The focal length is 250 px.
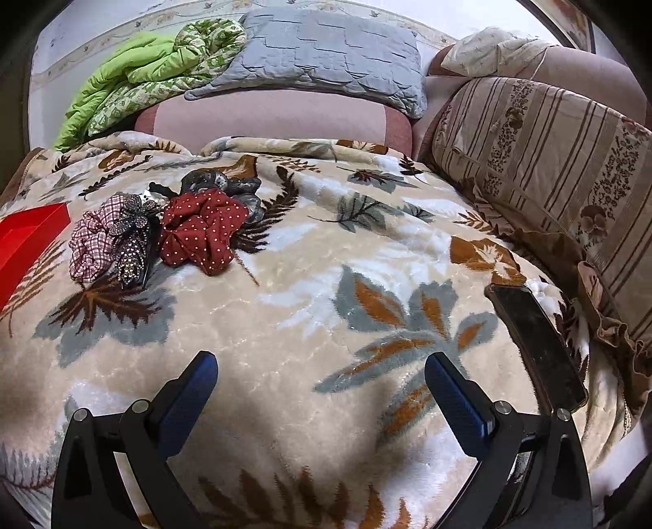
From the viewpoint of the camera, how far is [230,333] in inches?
5.94

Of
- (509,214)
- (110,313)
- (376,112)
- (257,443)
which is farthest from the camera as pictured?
(376,112)

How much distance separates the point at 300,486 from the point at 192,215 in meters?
0.201

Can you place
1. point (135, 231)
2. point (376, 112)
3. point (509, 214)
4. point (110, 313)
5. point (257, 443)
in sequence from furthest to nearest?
1. point (376, 112)
2. point (509, 214)
3. point (135, 231)
4. point (110, 313)
5. point (257, 443)

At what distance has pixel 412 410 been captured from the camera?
12.4 cm

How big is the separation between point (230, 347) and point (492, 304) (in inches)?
9.01

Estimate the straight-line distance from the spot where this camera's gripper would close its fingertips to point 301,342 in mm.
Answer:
29

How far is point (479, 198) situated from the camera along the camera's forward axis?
15.76 inches

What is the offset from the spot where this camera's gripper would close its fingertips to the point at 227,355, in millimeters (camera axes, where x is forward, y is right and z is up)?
(9, -58, -8)

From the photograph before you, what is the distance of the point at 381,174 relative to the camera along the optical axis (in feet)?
1.543

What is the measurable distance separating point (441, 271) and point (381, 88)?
58.8cm

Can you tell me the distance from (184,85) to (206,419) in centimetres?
73.5

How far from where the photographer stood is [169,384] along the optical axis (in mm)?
73

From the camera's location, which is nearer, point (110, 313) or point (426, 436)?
point (426, 436)

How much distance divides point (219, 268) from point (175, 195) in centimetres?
14.1

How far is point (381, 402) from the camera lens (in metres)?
0.129

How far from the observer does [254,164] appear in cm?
37.4

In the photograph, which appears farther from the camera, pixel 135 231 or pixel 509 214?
pixel 509 214

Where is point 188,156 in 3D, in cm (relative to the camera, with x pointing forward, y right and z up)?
(48.0, -31.4, 29.4)

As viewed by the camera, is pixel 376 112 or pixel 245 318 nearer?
pixel 245 318

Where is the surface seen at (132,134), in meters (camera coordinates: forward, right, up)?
(0.423, -0.489, 0.380)

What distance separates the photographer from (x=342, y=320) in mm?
169

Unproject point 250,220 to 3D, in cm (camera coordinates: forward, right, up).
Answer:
(25.3, -7.5, 6.4)

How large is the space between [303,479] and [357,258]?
0.595 ft

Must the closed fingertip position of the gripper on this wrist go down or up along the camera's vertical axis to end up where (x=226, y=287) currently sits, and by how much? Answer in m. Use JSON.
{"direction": "up", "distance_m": 0.031}

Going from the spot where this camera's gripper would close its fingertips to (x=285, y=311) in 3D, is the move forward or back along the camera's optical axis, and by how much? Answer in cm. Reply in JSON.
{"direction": "forward", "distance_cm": 4.3}

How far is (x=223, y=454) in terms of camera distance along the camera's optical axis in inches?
3.75
